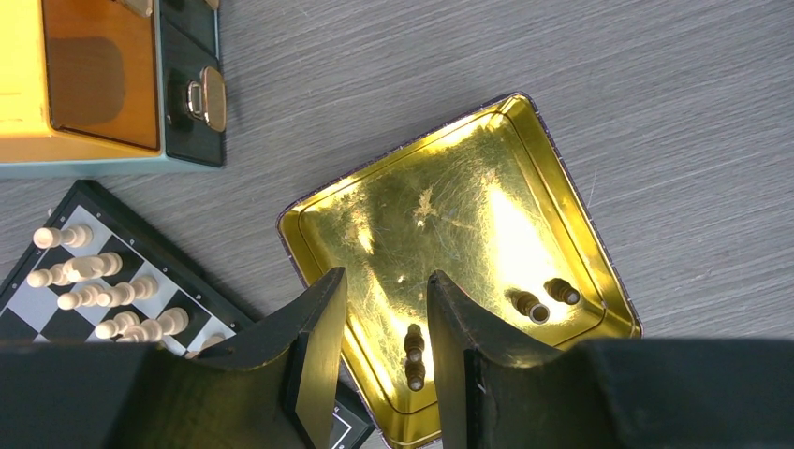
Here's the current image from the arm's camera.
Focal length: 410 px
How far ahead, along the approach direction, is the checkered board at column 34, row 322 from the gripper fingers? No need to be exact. 0.06 meters
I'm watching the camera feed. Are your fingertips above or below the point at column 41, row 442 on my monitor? above
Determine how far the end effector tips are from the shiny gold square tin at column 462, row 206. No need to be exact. 0.15 meters
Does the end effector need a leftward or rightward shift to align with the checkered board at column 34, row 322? left
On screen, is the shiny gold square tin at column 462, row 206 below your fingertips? no
